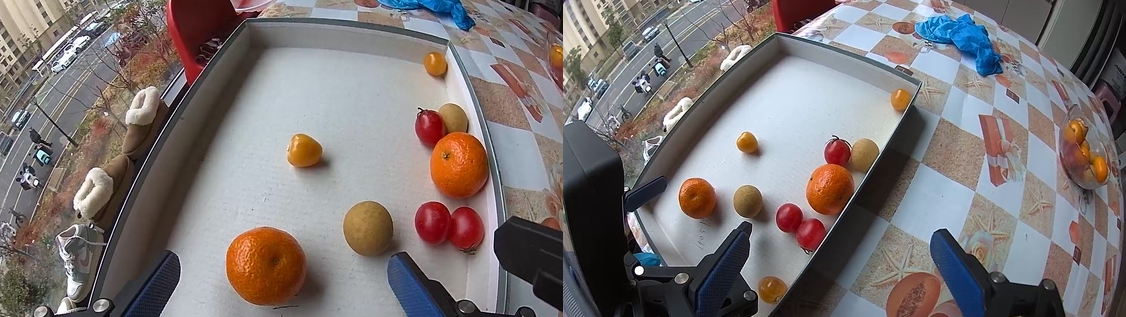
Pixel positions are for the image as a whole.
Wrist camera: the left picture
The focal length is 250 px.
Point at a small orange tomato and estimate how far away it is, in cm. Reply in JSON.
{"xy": [434, 64], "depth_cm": 18.0}
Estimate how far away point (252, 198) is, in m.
0.15
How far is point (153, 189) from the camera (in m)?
0.15
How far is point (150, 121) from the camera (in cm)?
71.0
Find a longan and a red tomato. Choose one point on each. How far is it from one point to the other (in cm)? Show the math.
Longan: at (367, 227), depth: about 11.0 cm
Red tomato: at (429, 125), depth: about 14.0 cm
Offset across the image: about 8.0 cm
Depth offset = 14.0 - 11.0 = 3.0 cm
Total distance = sqrt(offset across the image^2 + depth offset^2) = sqrt(8.0^2 + 3.0^2) = 8.5 cm
